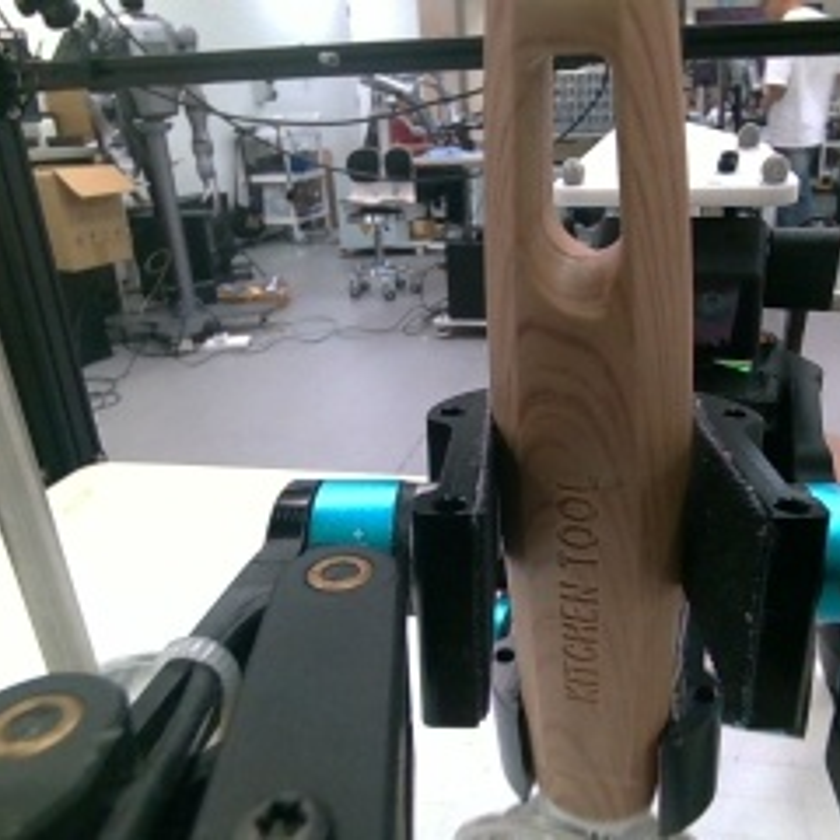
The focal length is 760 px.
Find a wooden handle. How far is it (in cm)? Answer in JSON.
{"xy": [589, 306], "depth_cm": 8.6}
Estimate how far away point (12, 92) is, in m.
1.134
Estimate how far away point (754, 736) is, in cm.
34.7
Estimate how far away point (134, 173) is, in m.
3.231
